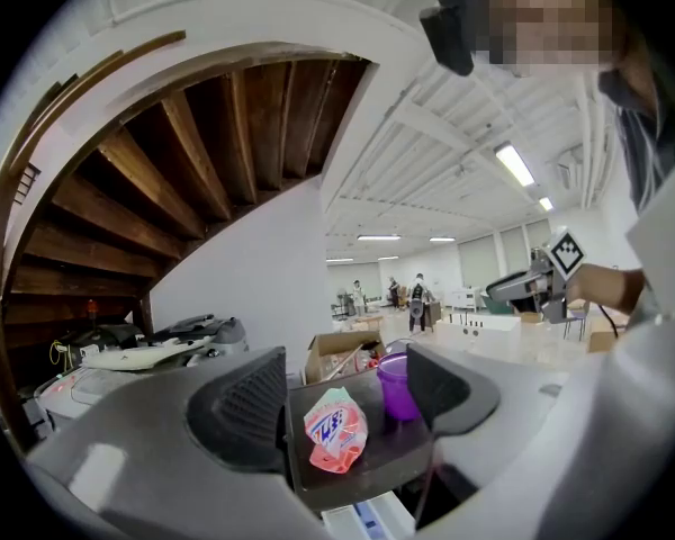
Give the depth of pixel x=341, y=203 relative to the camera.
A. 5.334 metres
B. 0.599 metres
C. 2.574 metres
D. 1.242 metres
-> C. 2.574 metres
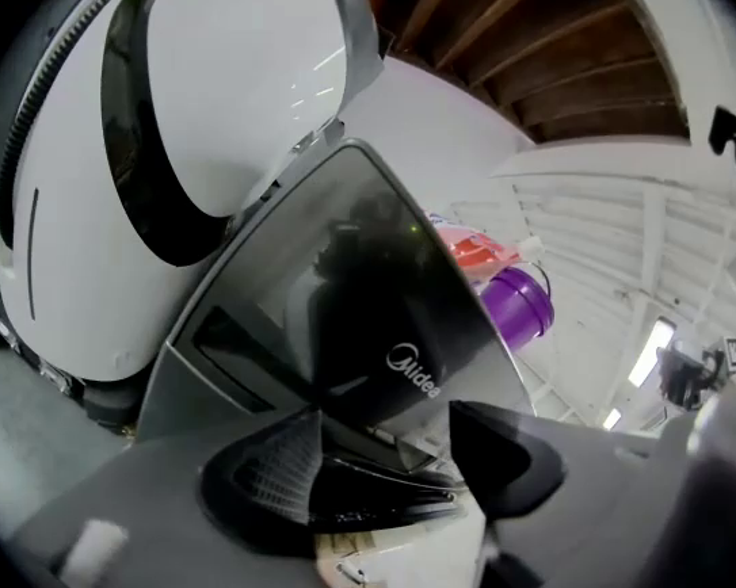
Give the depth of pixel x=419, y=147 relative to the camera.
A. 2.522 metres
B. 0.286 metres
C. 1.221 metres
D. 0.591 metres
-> C. 1.221 metres
